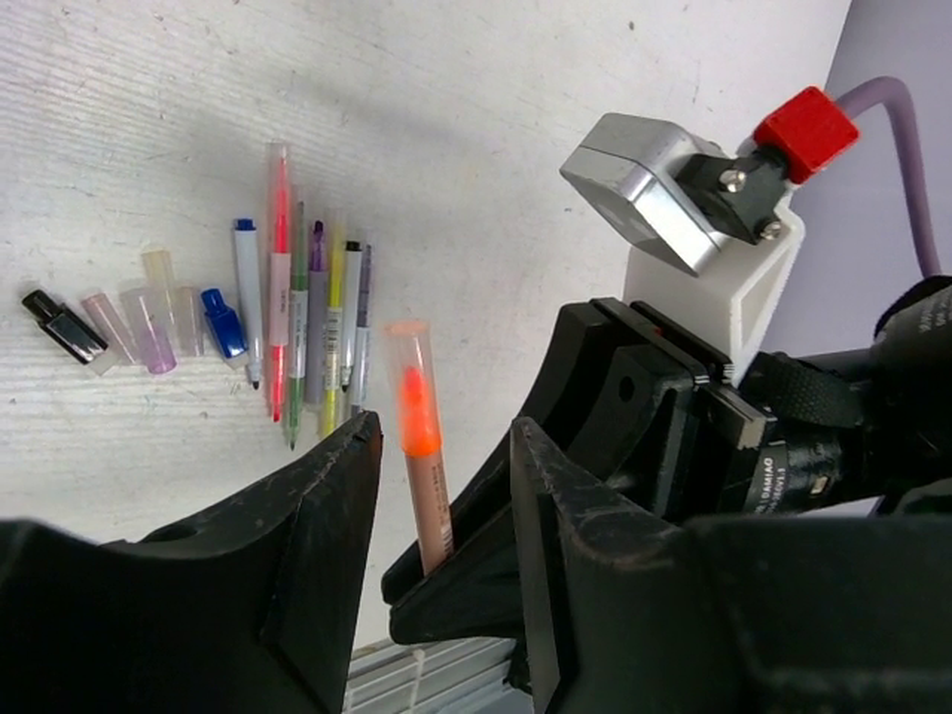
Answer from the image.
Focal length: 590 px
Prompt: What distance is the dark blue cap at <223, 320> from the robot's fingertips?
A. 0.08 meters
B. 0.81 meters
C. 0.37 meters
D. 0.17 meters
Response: D. 0.17 meters

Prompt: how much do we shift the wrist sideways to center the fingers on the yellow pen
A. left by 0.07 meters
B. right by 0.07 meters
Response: A. left by 0.07 meters

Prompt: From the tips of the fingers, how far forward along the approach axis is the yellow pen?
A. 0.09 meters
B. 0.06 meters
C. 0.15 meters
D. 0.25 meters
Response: C. 0.15 meters

